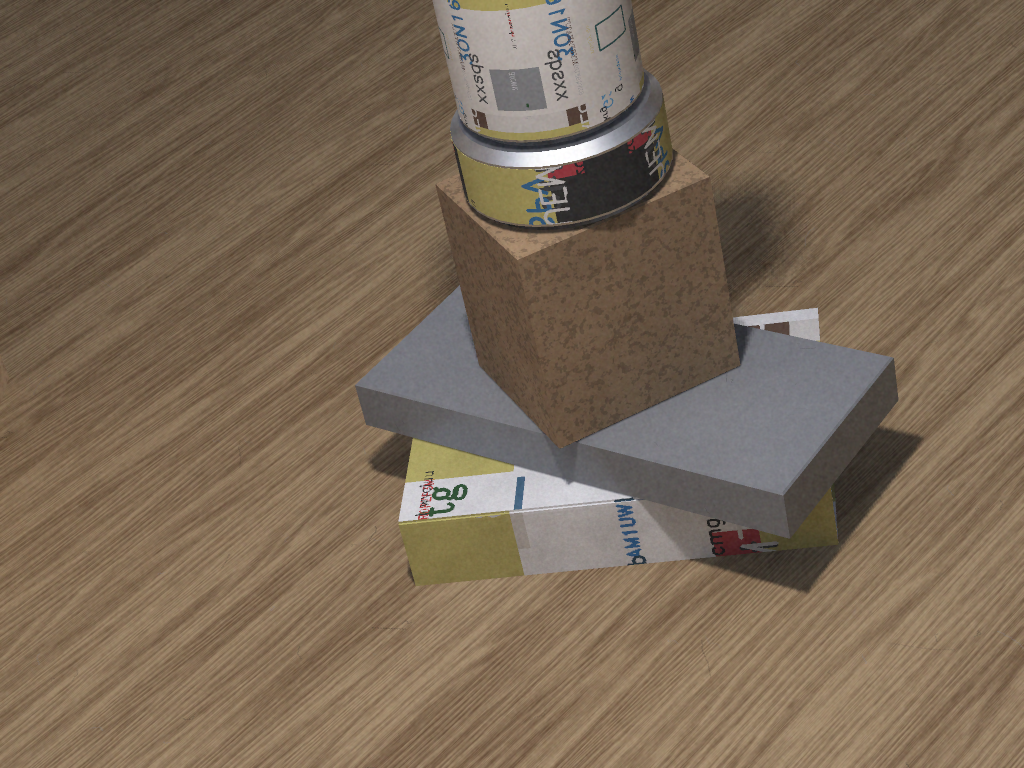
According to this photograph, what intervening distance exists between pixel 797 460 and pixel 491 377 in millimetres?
150

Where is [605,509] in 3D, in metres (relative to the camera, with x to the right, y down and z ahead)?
(0.038, 0.051, 0.928)

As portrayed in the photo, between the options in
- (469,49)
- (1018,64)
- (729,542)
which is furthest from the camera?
(1018,64)

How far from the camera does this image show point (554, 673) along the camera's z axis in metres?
0.900

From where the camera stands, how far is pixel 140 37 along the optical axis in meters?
1.460

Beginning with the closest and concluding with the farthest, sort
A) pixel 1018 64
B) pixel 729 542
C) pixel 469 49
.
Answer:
pixel 469 49, pixel 729 542, pixel 1018 64

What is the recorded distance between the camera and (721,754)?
0.847 m

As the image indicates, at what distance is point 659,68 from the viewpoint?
1.293m

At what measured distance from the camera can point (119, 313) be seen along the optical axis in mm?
1187

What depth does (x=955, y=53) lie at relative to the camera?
1242 millimetres

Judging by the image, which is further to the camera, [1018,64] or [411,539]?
[1018,64]

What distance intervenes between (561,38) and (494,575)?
24.1 centimetres

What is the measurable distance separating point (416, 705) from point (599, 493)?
4.54 inches

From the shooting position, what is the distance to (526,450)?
946 millimetres

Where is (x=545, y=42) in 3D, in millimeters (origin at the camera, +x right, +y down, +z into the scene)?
(12, -126, 833)

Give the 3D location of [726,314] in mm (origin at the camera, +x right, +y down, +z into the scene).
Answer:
(88, -28, 927)

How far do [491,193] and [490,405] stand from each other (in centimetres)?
11.4

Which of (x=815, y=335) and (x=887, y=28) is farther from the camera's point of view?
(x=887, y=28)

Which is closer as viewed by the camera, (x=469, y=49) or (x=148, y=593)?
(x=469, y=49)

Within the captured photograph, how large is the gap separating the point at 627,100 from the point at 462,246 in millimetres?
105

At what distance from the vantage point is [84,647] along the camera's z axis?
38.14 inches

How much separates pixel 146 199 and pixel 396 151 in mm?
145

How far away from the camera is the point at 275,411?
1086 millimetres
